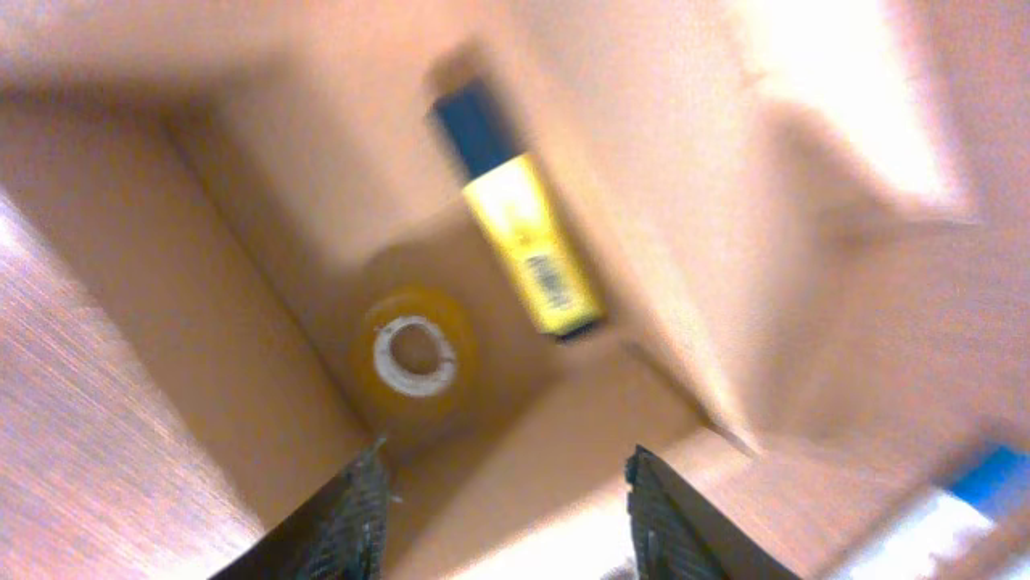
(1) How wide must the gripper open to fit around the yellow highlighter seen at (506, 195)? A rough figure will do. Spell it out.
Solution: thirty millimetres
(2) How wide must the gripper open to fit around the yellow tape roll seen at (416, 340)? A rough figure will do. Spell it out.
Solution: fifty-seven millimetres
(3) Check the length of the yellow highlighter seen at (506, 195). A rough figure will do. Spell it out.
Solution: one hundred eighteen millimetres
